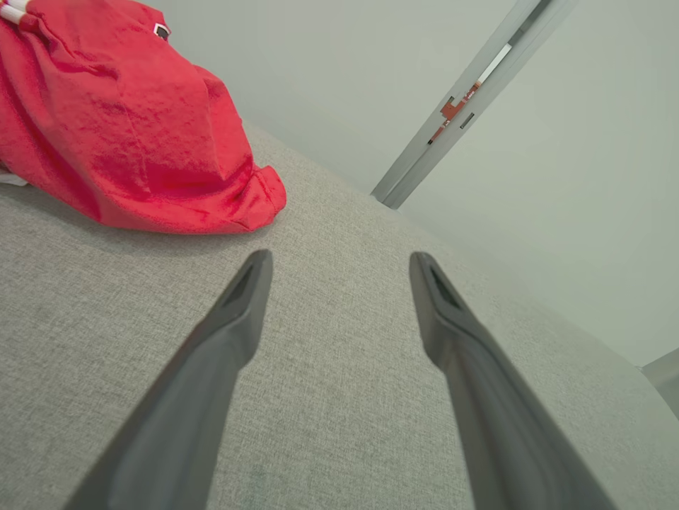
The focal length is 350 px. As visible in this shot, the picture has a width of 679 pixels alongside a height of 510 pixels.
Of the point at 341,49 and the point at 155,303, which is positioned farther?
the point at 341,49

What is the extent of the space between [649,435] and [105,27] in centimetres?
69.4

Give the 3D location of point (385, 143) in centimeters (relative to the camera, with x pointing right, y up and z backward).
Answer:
(9.6, 23.2, -71.5)

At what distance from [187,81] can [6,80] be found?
9.3 centimetres

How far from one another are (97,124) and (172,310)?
0.106 m

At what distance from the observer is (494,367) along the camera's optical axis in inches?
2.75

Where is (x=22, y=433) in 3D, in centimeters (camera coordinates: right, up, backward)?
(-12.9, -7.3, -13.4)

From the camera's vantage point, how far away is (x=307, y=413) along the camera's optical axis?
0.204 meters

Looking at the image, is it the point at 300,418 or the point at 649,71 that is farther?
the point at 649,71

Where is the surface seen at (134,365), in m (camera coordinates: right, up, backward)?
(-0.103, -0.055, -0.171)

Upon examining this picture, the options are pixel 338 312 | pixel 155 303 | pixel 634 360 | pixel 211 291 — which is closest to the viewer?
pixel 155 303

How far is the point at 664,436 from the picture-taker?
0.471 meters

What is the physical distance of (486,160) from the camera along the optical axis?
718 mm

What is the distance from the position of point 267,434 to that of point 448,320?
0.481 feet

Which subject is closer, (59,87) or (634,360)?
(59,87)

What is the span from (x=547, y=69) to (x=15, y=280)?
779 mm

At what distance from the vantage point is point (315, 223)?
1.083 ft

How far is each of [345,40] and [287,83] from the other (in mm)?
134

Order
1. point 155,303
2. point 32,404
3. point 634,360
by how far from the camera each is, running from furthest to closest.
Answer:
1. point 634,360
2. point 155,303
3. point 32,404

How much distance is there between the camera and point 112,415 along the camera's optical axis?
0.154m

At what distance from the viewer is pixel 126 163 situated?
7.05 inches

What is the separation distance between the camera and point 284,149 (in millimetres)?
412

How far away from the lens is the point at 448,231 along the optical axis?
82.6cm
